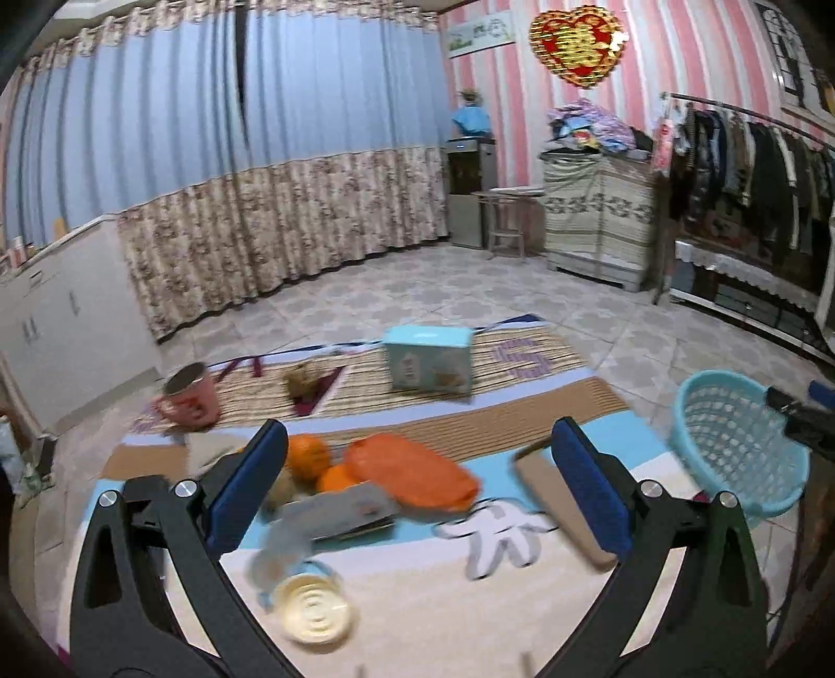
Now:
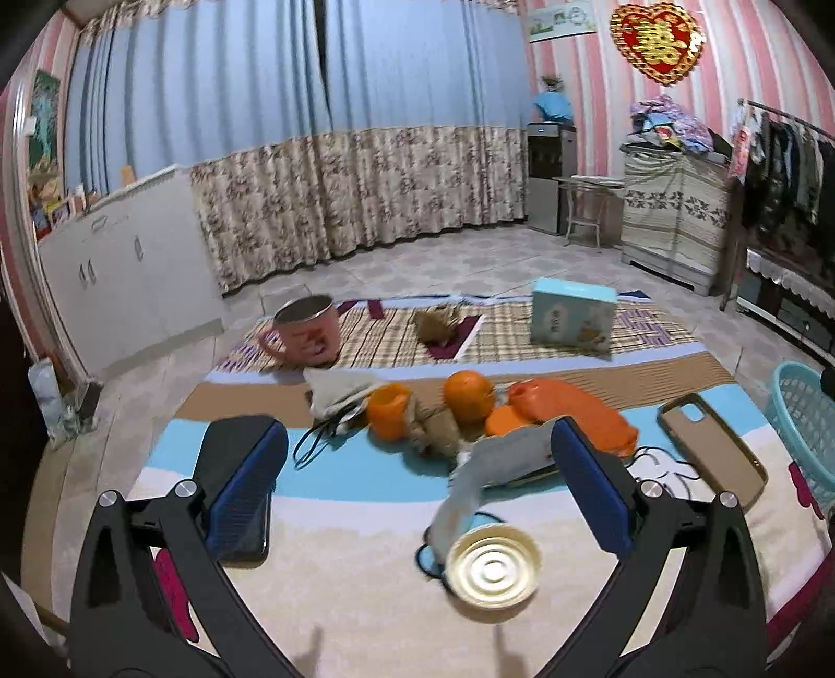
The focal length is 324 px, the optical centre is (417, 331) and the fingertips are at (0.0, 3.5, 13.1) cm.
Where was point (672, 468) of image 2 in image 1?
[519, 520]
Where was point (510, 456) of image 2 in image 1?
[325, 515]
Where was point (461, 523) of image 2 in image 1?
[286, 571]
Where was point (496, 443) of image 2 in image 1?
[305, 505]
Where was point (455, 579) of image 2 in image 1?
[284, 617]
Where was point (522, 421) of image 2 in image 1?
[348, 480]
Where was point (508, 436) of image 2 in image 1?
[316, 499]
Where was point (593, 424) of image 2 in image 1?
[421, 480]
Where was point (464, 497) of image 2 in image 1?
[286, 550]
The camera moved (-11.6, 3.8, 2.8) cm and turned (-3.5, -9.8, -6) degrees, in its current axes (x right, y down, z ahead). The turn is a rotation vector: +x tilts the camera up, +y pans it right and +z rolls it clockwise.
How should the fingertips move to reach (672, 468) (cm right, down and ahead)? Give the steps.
Match in image 1: (519, 520)
Lens distortion: too large to triangulate
Depth by eye ≈ 20.0 cm
Right of the camera ≈ 22.7 cm
Down from the camera ≈ 12.1 cm
Offset = (right, down, depth) - fingertips = (22.7, 12.1, 20.0) - (0.0, 3.5, 13.1) = (22.7, 8.6, 6.9) cm
If I closed now, would that point be between the fingertips? no
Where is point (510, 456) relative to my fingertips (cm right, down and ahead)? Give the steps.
Match in image 1: (325, 515)
Lens distortion: too large to triangulate
Depth by eye ≈ 21.3 cm
Right of the camera ≈ 6.6 cm
Down from the camera ≈ 8.9 cm
Offset = (right, down, depth) - fingertips = (6.6, 8.9, 21.3) - (0.0, 3.5, 13.1) = (6.6, 5.4, 8.2) cm
If I closed now, would that point be between the fingertips? no
